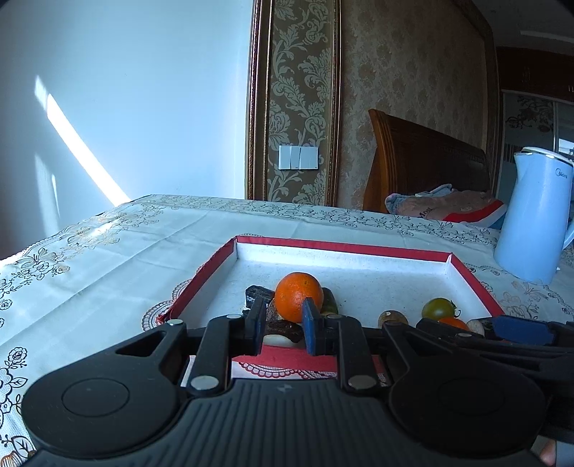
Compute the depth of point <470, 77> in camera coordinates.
Approximately 162.6 centimetres.

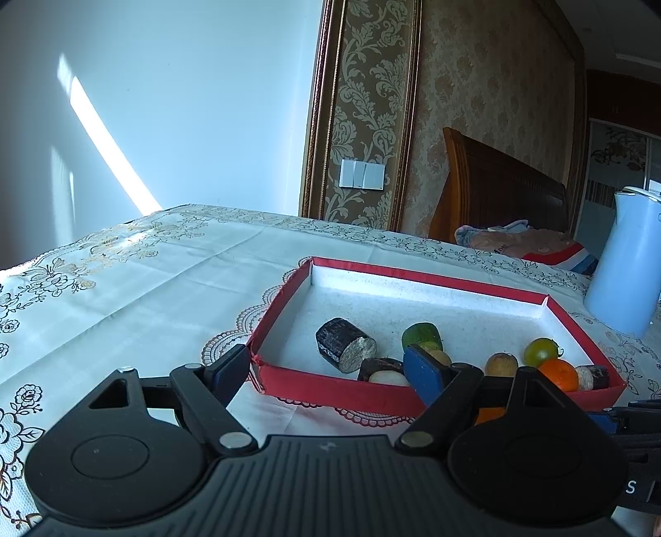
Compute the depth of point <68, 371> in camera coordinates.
Approximately 16.7 centimetres.

